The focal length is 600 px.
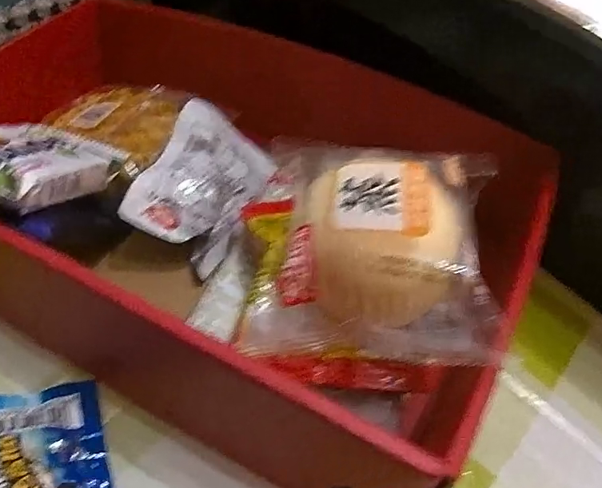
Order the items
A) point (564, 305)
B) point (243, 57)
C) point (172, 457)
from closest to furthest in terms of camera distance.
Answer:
point (172, 457) < point (564, 305) < point (243, 57)

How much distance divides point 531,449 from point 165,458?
0.153m

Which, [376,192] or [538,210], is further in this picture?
[538,210]

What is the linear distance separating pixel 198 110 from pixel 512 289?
7.02 inches

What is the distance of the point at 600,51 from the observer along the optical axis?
0.212 m

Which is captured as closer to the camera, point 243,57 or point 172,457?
point 172,457

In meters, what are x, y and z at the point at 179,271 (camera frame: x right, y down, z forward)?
(-0.055, 0.012, 0.269)

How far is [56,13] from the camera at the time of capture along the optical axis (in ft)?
1.126

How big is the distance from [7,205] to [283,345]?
0.111 meters

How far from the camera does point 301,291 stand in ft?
0.580

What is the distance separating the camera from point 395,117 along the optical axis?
29.6 centimetres

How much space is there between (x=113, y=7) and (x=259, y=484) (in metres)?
0.281

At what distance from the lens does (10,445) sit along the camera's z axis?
0.190m

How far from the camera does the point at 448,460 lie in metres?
0.151

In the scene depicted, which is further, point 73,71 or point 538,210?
point 73,71

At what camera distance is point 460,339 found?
17.1 cm

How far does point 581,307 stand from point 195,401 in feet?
0.691

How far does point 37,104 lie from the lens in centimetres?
31.8

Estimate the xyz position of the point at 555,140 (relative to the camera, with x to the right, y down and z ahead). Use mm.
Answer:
(121, -53, 264)

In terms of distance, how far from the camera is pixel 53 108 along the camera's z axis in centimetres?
33.2

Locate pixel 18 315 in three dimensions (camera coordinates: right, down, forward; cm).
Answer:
(-11.6, 2.7, 22.6)

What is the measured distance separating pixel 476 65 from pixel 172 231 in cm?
16.5

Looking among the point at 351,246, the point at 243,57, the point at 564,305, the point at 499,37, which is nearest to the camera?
the point at 351,246
